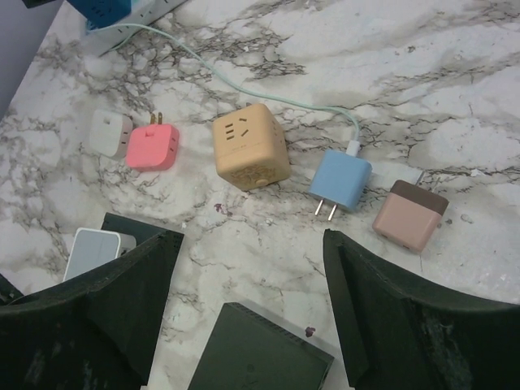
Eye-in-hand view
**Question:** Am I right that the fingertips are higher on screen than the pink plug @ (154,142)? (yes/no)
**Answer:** no

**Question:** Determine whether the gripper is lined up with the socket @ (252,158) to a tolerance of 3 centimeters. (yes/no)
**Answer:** no

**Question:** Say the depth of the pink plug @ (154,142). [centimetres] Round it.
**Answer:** 38 centimeters

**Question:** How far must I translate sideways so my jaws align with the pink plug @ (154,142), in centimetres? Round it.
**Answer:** left: 12 centimeters

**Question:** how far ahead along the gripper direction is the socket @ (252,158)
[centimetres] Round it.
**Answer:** 12 centimeters

